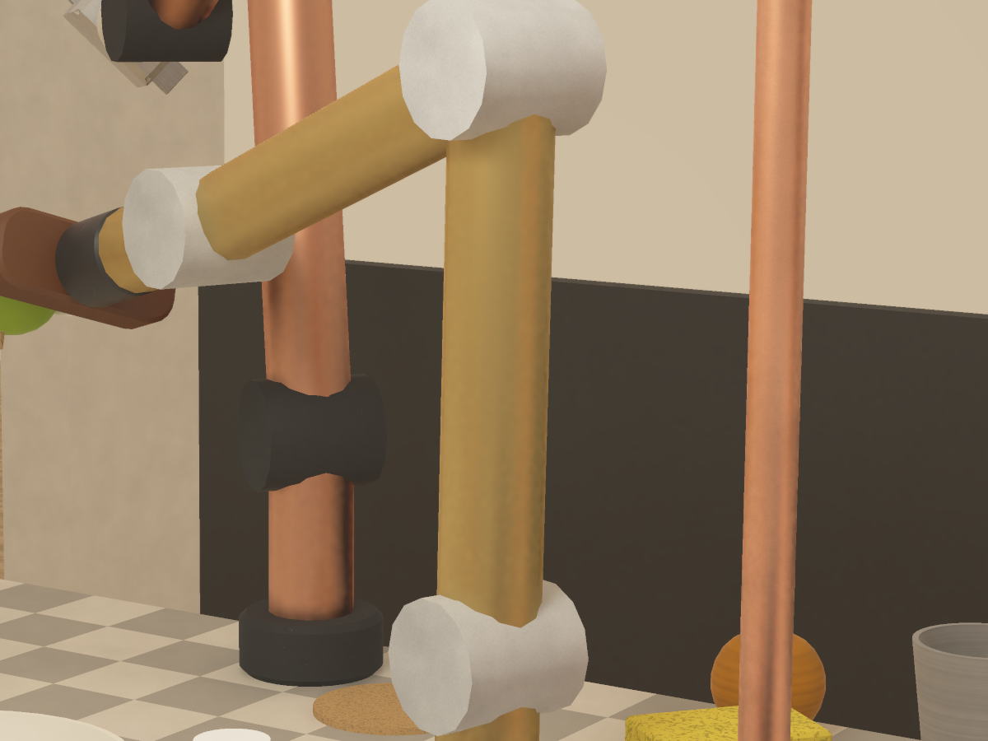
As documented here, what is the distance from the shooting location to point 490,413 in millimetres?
1182

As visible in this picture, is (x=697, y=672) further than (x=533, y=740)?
Yes

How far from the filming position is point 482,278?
3.845ft

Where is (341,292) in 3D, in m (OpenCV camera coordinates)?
(-0.086, -0.044, 1.513)

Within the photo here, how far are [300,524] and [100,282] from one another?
181 millimetres

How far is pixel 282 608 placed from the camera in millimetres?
1520

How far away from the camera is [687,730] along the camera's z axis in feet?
4.331

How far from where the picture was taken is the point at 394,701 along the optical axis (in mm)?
1465

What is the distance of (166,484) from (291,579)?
8.628 feet

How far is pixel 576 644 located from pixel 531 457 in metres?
0.092

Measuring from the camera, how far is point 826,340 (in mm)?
1725

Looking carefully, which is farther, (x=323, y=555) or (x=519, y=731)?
(x=323, y=555)

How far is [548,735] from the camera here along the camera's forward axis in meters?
1.420

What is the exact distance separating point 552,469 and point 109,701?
46.5cm

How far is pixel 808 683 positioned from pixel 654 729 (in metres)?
0.117

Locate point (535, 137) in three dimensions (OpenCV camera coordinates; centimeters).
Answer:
(1.8, -10.1, 116.6)

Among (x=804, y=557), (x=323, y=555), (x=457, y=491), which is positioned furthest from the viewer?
(x=804, y=557)

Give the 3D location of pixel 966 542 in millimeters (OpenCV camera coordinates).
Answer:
(298, 109, 1691)

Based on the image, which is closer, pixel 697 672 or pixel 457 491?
pixel 457 491

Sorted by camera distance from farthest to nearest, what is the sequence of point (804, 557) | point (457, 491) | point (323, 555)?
point (804, 557), point (323, 555), point (457, 491)

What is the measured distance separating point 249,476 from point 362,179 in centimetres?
31.4

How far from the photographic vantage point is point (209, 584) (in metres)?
2.021

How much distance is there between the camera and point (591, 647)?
1.849m
